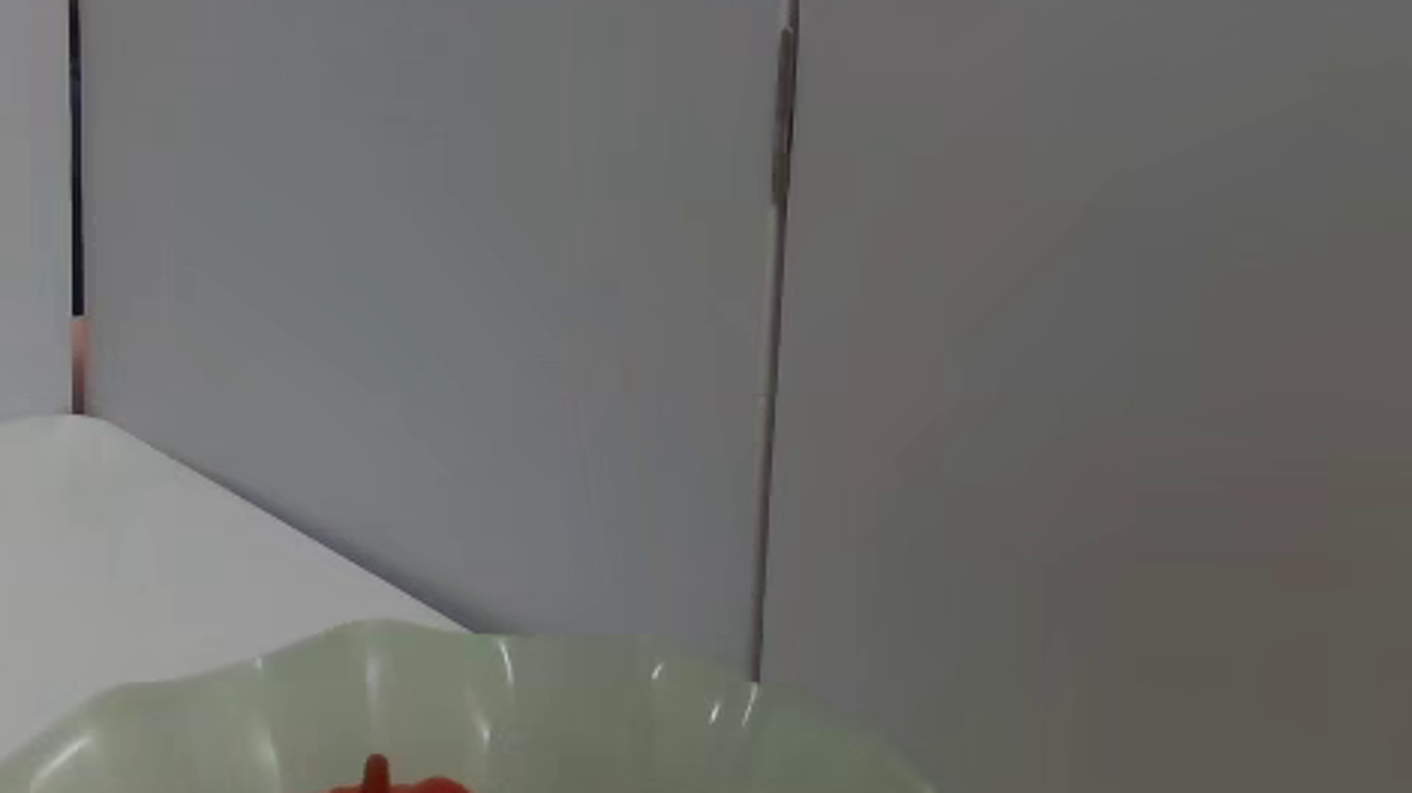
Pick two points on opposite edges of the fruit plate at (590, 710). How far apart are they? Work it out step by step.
Real span: about 19.8 cm
Edge pixels: (19, 747), (890, 747)
Span in the image = 890 - 19 = 871 px
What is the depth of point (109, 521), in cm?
69.2
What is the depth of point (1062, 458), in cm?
43.6
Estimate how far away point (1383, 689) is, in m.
0.38
